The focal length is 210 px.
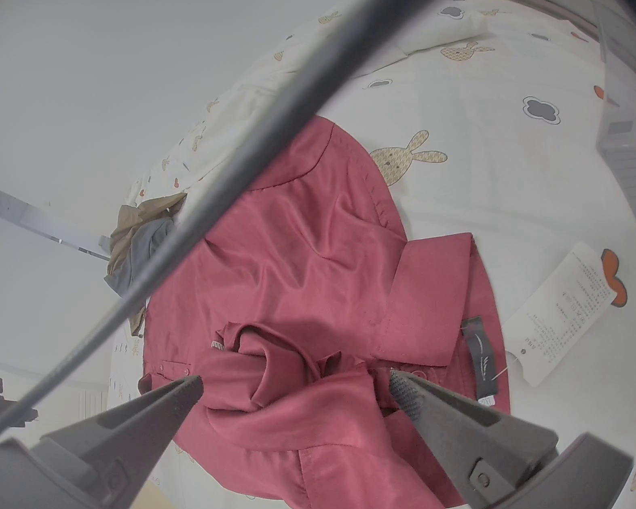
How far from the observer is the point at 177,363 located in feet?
0.94

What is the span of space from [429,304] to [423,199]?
100 millimetres

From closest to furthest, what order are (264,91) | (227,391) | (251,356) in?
(227,391) < (251,356) < (264,91)

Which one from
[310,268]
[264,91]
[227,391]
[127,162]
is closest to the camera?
[227,391]

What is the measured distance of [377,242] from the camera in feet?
0.51

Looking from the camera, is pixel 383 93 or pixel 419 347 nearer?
pixel 419 347

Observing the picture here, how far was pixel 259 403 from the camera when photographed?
4.00 inches

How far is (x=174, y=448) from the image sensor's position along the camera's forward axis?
0.742 feet

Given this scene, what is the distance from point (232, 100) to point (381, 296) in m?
0.56

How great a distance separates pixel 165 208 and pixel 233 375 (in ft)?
2.24

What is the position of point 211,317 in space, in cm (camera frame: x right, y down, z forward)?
(-14.8, 8.7, 26.2)

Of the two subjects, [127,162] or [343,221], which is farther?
[127,162]

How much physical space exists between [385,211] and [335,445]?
0.540 ft

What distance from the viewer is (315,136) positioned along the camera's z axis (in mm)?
204

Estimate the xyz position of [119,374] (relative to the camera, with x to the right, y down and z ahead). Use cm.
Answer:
(-80.6, 47.4, 54.1)

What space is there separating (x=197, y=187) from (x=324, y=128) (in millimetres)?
556

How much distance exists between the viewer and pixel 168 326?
34.6 cm

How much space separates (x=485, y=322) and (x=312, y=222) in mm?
167

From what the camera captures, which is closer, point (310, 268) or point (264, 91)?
point (310, 268)

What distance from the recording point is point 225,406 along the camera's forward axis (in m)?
0.12

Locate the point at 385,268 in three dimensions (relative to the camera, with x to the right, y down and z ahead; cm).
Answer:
(5.0, 0.9, 15.1)

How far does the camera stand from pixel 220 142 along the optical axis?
51.2cm

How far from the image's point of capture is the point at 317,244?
20.2 cm
